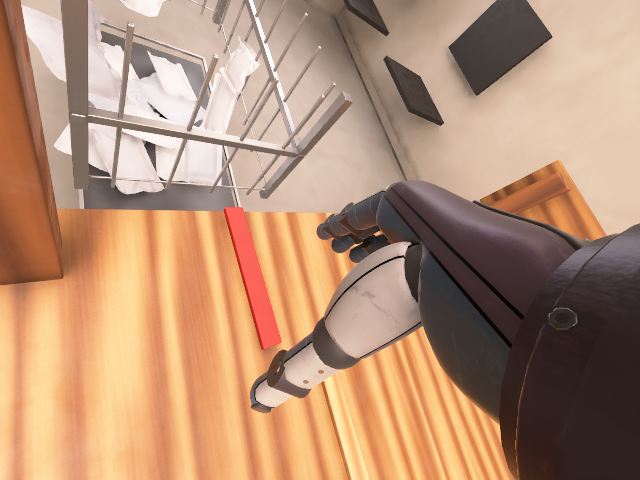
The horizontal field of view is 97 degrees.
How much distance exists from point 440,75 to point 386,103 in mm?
543

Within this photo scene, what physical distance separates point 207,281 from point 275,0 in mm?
3133

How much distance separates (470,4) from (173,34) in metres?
2.146

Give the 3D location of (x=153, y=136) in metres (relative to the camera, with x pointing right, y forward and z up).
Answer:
(-0.598, 1.011, 0.372)

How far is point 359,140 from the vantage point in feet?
7.997

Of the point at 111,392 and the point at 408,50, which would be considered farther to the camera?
the point at 408,50

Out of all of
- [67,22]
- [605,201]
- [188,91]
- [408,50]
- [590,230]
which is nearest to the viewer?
[67,22]

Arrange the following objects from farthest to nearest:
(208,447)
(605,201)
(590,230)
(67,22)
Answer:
(605,201), (590,230), (67,22), (208,447)

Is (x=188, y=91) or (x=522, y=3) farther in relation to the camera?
(x=522, y=3)

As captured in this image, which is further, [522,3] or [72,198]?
[522,3]

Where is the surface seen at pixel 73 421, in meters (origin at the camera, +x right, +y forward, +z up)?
(-0.229, 0.262, -0.169)

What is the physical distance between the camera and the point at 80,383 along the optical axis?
274mm

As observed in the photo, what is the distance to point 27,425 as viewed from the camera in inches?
9.64

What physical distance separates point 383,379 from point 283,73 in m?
2.290

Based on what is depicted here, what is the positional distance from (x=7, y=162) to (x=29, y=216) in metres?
0.061

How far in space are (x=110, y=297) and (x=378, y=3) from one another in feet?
11.538

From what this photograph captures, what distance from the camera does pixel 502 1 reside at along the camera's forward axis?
6.247 ft

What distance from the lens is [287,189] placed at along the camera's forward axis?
5.526 feet

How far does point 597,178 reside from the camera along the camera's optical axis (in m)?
1.668

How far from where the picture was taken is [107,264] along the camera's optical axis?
326 mm

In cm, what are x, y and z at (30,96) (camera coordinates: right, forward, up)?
(-14.1, 13.7, 7.0)

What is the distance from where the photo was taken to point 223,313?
381mm

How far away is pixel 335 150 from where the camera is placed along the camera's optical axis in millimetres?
2156
